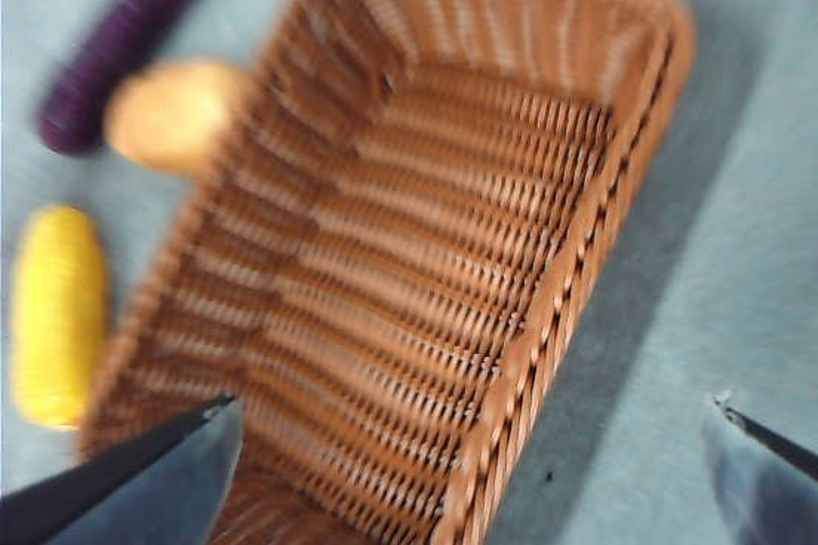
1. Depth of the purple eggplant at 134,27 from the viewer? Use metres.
approximately 0.406 m
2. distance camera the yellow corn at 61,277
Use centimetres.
approximately 36.3 cm
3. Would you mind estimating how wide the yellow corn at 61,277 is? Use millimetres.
approximately 48 mm
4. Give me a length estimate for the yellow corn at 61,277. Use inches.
approximately 5.1 in
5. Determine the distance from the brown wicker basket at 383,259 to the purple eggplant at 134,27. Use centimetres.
approximately 22.8 cm
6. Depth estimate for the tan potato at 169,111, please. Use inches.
approximately 13.9 in
